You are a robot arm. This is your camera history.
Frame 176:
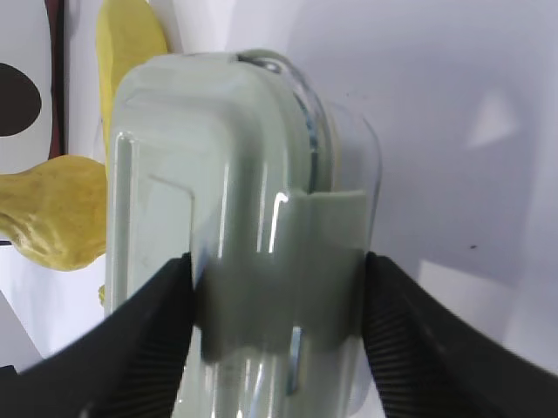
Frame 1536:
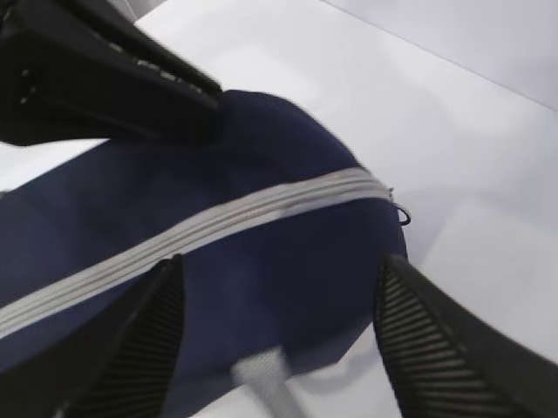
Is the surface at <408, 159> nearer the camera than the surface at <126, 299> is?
no
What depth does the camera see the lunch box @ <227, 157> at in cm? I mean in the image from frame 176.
9.3
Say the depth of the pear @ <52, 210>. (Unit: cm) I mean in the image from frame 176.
25.7
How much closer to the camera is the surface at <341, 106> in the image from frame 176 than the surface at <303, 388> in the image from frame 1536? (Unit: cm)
21.3
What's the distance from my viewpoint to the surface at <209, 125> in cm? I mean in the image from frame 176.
9.8
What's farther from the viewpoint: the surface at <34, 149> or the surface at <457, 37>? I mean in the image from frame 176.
surface at <34, 149>
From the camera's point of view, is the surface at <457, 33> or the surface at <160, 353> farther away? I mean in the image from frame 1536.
surface at <457, 33>
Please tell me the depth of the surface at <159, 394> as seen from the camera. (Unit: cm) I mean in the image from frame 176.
8.7
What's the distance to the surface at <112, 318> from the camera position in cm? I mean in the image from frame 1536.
8.5
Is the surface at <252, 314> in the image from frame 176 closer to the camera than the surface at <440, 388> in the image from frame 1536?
no
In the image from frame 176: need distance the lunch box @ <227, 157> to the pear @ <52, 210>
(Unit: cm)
20.6
